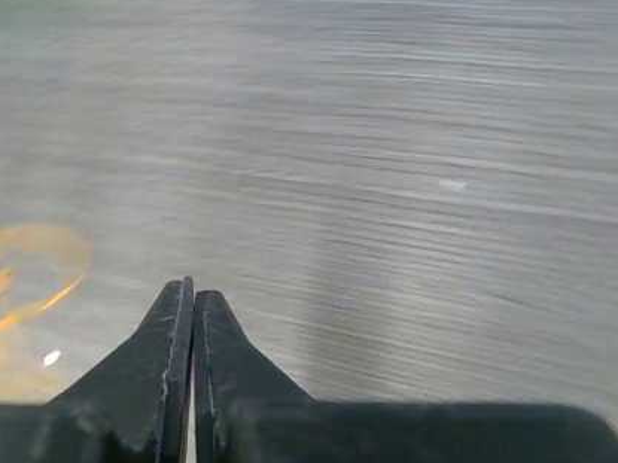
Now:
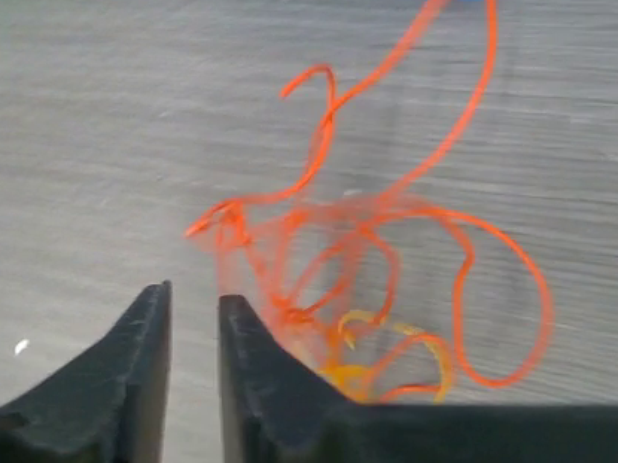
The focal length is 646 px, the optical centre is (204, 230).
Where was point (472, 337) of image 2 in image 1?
[608, 355]
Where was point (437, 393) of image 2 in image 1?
hidden
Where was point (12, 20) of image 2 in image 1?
[64, 3]
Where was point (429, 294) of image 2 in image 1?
[551, 302]
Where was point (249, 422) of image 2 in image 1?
on the gripper
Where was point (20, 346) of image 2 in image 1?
[50, 357]
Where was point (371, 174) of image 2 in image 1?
[477, 165]
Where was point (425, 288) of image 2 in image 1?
[545, 295]
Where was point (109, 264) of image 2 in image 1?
[160, 265]
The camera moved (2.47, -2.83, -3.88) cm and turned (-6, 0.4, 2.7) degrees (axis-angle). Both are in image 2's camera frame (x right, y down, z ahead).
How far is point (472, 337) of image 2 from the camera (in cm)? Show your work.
Match in image 1: (608, 355)
Lens distortion: small
Without the rotation = (608, 355) rotated by (6, -0.4, -2.7) degrees = (600, 267)
Parallax in x = 600 - 472 = 128 px
Pixels from centre = 600 - 204 = 396 px
Depth = (focal length * move right - pixels from centre * move ahead) / parallax = (646 * 2.47 - 396 * (-3.88)) / 128 = (1595.62 - (-1536.48)) / 128 = 3132.1 / 128 = 24.5 cm
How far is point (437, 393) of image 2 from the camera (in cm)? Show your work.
Match in image 1: hidden, so can't triangulate
Depth by eye ≈ 24.4 cm
